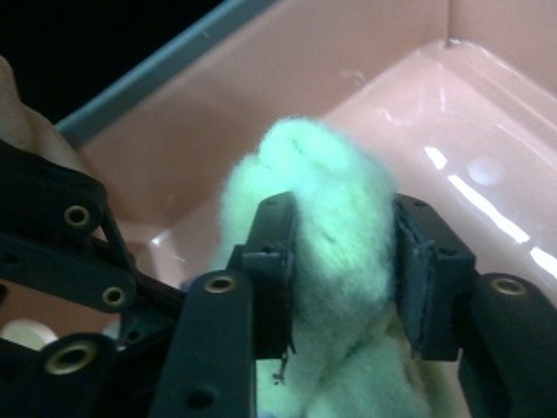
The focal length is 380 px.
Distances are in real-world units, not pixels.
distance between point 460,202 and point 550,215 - 4 cm
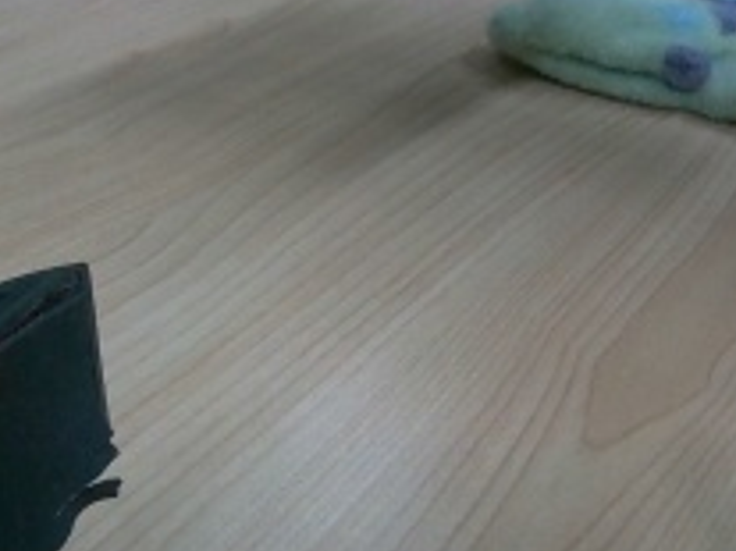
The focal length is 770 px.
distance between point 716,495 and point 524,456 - 4 cm
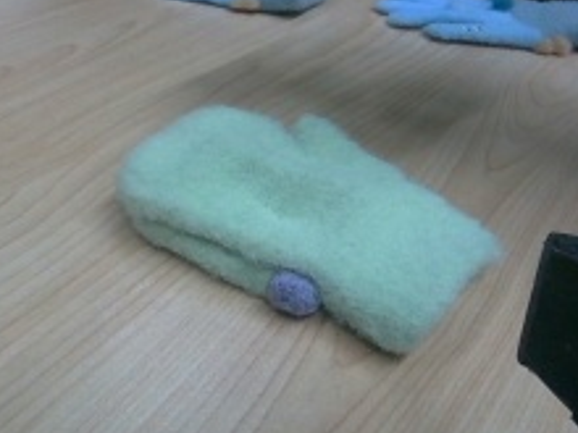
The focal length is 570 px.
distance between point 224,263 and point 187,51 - 18 cm
